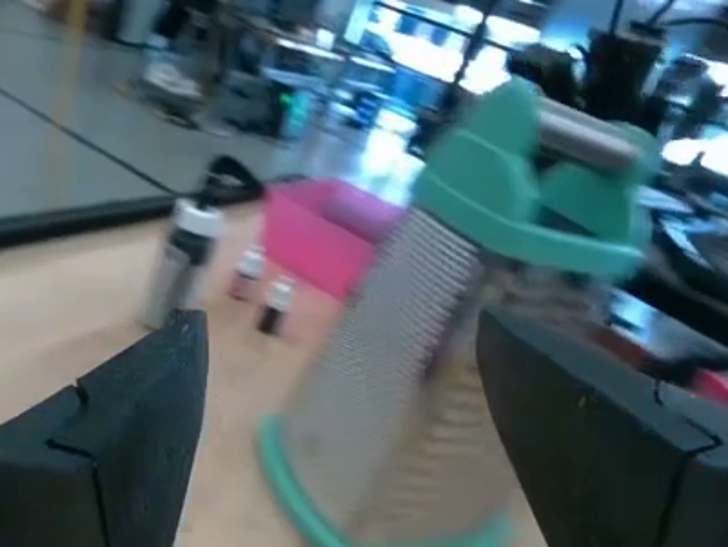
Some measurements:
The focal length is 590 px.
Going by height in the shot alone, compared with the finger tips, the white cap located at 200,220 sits higher.
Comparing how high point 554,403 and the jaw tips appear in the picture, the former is lower.
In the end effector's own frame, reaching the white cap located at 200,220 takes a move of 6.8 centimetres left, 7.7 centimetres down and 27.8 centimetres forward.
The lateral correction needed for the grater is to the right.
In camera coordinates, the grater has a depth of 25.1 centimetres.
